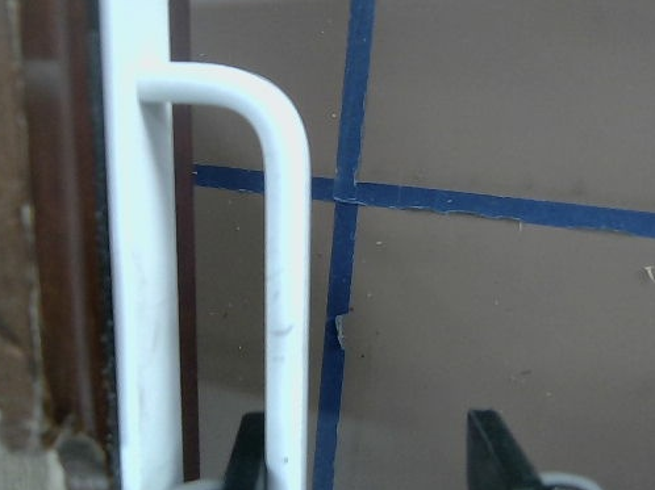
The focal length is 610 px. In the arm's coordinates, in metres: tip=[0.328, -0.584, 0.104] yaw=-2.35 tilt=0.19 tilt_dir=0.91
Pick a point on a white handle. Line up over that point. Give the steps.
White handle: at (144, 82)
Going straight down, the gripper lands at: (401, 326)
Offset right in the image ≈ -0.038 m
Offset up in the image ≈ 0.091 m
Image right, in the arm's axes = (cos(yaw), sin(yaw)) = (cos(-2.35), sin(-2.35)) = (-0.703, -0.711)
Image up, in the arm's axes = (-sin(yaw), cos(yaw)) = (0.711, -0.703)
Move = offset right × image right + offset up × image up = -0.038 × (-0.703, -0.711) + 0.091 × (0.711, -0.703) = (0.091, -0.037) m
Target = tip + move = (0.328, -0.584) + (0.091, -0.037) = (0.419, -0.621) m
Distance to move = √(0.091² + (-0.037)²) = 0.098 m
Lined up to begin with (within 0.02 m)? 0.098 ≥ 0.02, so no
